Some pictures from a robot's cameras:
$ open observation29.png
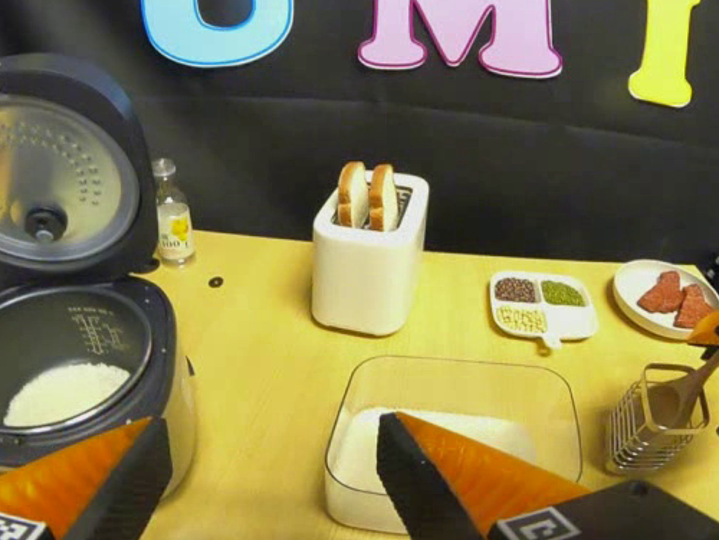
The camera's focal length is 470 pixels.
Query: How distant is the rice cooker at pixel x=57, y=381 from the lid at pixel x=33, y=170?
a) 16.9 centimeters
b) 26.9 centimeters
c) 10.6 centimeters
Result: b
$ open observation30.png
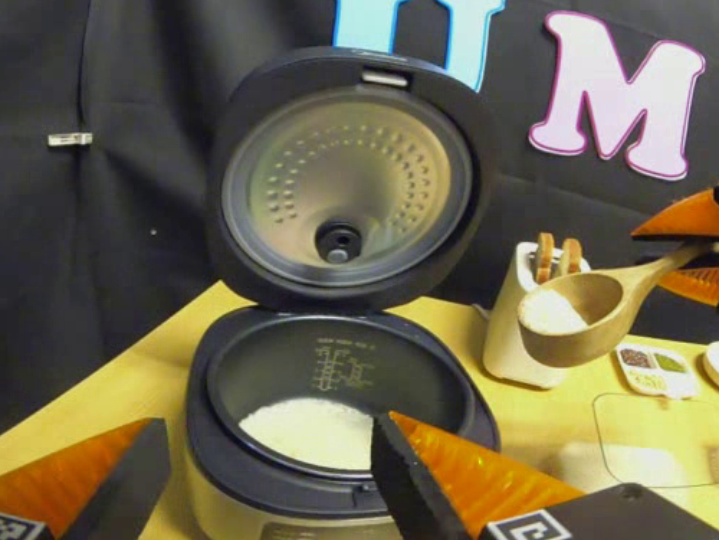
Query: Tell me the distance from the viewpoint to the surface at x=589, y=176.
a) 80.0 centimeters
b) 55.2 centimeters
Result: a
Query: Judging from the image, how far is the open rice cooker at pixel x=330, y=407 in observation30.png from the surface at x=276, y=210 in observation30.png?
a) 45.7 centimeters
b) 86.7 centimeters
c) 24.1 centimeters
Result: c
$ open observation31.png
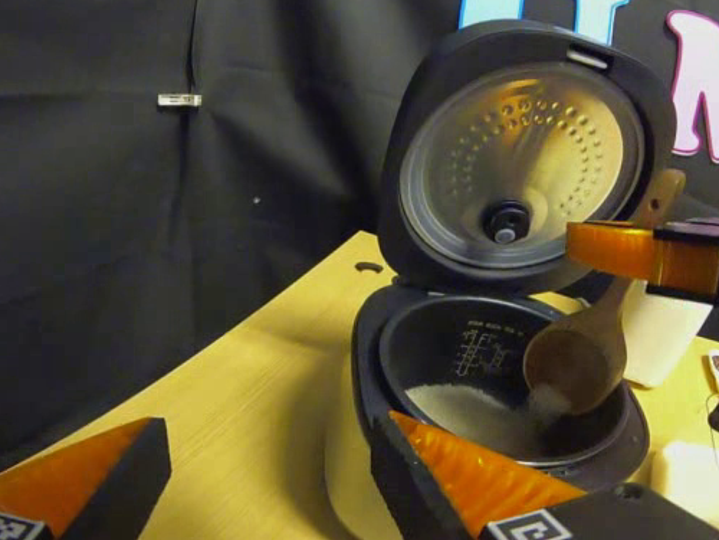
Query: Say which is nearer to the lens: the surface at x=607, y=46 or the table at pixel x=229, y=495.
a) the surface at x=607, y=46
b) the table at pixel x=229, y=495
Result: a
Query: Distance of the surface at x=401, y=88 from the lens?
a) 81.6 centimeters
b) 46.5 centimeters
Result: a
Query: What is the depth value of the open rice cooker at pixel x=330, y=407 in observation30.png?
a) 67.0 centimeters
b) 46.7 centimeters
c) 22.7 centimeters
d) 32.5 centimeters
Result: b
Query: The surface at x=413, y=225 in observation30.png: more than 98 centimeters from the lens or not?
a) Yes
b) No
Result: b
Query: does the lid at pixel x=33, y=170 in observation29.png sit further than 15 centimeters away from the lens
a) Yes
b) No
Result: a
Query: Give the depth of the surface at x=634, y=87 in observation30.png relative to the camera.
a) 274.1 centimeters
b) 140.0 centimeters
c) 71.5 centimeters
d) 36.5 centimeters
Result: c
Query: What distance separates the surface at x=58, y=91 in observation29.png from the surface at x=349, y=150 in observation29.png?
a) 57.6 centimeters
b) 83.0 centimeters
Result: a
